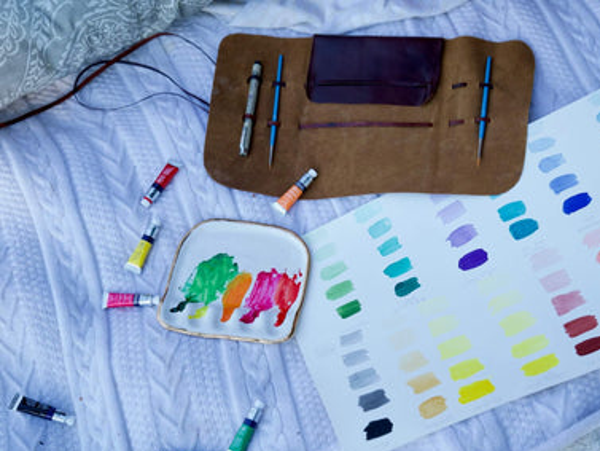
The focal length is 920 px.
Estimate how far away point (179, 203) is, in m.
1.016
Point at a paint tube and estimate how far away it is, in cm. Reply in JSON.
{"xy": [38, 410], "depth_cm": 93.5}
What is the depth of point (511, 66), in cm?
102.3
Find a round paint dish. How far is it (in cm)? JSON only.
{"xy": [236, 282], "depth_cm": 98.3}
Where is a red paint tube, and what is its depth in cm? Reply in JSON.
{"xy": [159, 184], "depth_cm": 101.1}
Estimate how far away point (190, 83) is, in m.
1.059
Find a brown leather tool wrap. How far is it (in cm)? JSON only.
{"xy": [373, 126], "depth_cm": 101.6}
